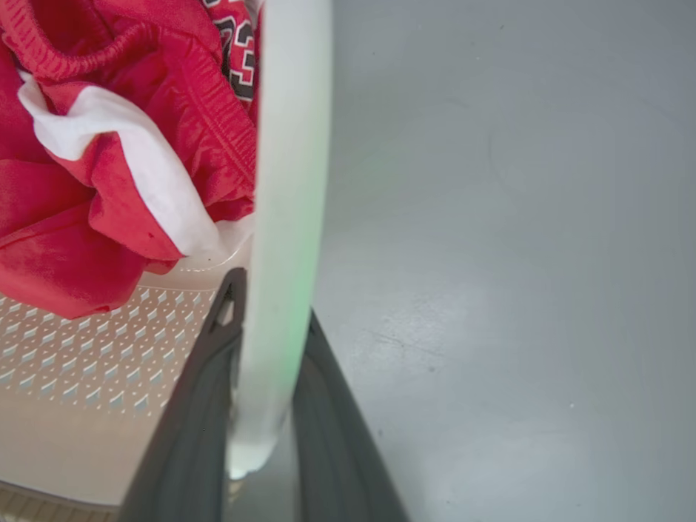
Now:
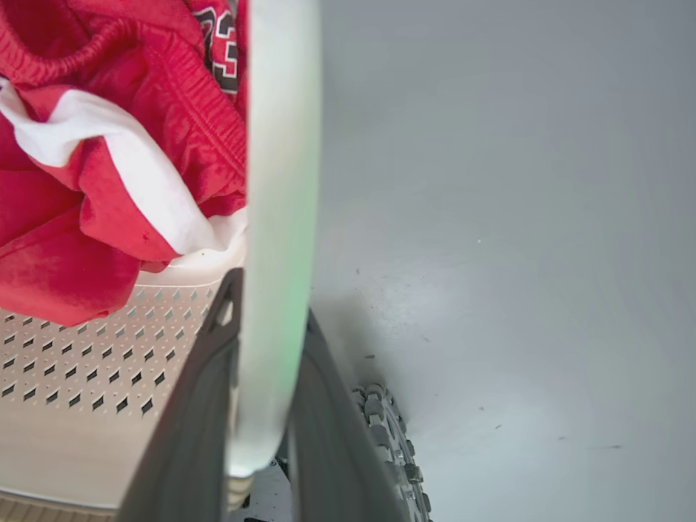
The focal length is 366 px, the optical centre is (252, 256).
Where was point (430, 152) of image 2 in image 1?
[504, 278]
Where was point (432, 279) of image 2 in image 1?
[494, 448]
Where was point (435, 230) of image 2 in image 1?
[504, 386]
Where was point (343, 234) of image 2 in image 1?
[362, 380]
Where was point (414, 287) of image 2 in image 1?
[466, 456]
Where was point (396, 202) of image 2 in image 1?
[446, 345]
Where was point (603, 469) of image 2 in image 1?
out of view
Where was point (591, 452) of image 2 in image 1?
out of view
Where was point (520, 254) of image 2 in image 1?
[631, 423]
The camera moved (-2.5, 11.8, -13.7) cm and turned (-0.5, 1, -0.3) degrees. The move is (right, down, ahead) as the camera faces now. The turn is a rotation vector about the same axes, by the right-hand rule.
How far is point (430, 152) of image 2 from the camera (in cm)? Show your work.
Match in image 1: (504, 278)
Lens distortion: small
Without the rotation = (504, 278) rotated by (0.5, -1, 0.3) degrees = (494, 276)
Parallax in y = 276 - 152 = 124 px
Pixels from centre = 276 - 256 = 20 px
Depth = (focal length * move down - pixels from centre * move ahead) / parallax = (366 * 11.8 - 20 * (-13.7)) / 124 = (4318.8 - (-274)) / 124 = 4592.8 / 124 = 37.0 cm
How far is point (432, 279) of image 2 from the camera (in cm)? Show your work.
Match in image 1: (494, 448)
Lens distortion: too large to triangulate
Depth ≈ 41.0 cm
